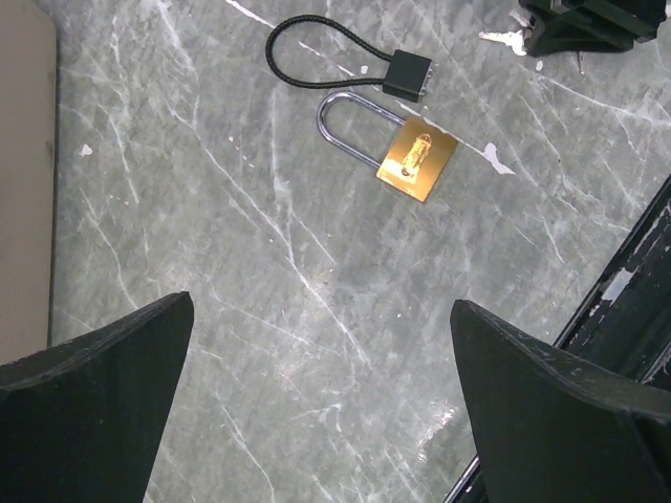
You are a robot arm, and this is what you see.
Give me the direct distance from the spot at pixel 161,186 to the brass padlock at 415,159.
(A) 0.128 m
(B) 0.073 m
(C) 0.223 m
(C) 0.223 m
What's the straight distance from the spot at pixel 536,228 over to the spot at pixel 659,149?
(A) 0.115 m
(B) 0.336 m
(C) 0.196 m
(A) 0.115 m
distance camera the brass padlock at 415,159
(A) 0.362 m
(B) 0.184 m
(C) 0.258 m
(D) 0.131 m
(A) 0.362 m
